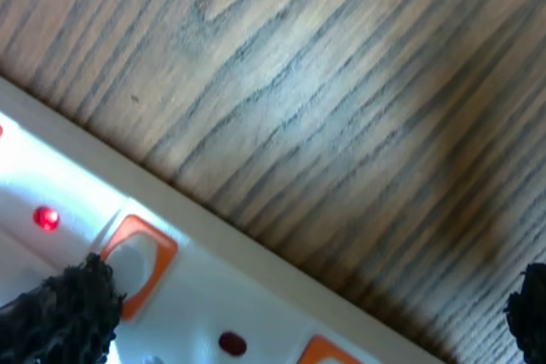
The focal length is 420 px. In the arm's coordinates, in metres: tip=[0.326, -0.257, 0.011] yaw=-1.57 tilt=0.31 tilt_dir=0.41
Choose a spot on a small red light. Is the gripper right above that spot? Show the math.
Small red light: at (47, 217)
Going straight down, the gripper lands at: (332, 243)
Offset right in the image ≈ -0.068 m
Offset up in the image ≈ 0.012 m
Image right, in the arm's axes = (cos(yaw), sin(yaw)) = (cos(-1.57), sin(-1.57)) = (0.001, -1.000)
Image up, in the arm's axes = (-sin(yaw), cos(yaw)) = (1.000, 0.001)
Move = offset right × image right + offset up × image up = -0.068 × (0.001, -1.000) + 0.012 × (1.000, 0.001) = (0.012, 0.068) m
Goal = tip + move = (0.326, -0.257) + (0.012, 0.068) = (0.338, -0.189) m
Distance to move = √(0.012² + 0.068²) = 0.069 m
Lined up (within 0.02 m)? 0.069 ≥ 0.02, so no
